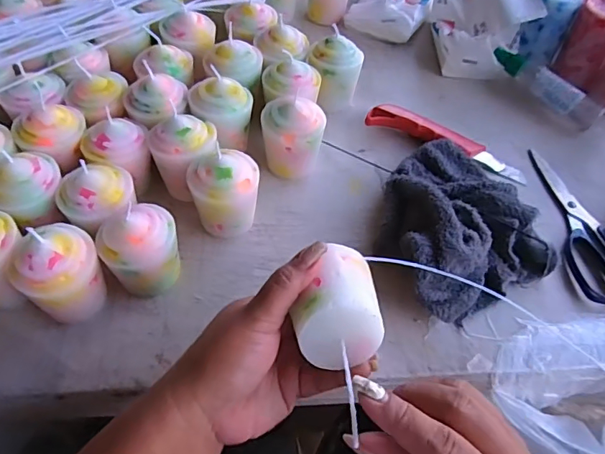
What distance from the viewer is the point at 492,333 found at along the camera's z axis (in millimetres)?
387

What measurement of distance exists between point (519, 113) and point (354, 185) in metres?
0.236

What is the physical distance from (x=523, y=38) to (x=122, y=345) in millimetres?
554

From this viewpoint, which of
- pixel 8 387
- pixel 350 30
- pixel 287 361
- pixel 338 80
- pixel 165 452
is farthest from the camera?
pixel 350 30

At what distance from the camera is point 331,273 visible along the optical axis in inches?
11.18

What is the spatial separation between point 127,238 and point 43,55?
0.244 meters

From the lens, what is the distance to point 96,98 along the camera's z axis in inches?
17.44

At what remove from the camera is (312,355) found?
0.277 meters

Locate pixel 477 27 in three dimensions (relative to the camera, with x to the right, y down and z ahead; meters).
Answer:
(0.203, -0.231, 0.565)

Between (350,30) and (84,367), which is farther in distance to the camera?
(350,30)

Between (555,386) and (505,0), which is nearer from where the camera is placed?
(555,386)

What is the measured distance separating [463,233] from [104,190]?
11.01 inches

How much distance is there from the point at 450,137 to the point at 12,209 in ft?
1.328

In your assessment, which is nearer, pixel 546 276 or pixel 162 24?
pixel 546 276

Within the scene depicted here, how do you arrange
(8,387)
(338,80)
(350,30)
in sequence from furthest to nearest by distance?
1. (350,30)
2. (338,80)
3. (8,387)

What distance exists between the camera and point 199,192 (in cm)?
38.4

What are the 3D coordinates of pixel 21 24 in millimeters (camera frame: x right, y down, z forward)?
(-271, -196, 467)

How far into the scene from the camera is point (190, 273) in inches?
16.03

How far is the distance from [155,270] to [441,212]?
0.730ft

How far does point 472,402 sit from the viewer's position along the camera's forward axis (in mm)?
232

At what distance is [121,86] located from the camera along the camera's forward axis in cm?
45.5

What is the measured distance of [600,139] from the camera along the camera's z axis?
1.771 feet

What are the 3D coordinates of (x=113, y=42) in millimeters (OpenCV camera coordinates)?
(-191, -187, 489)
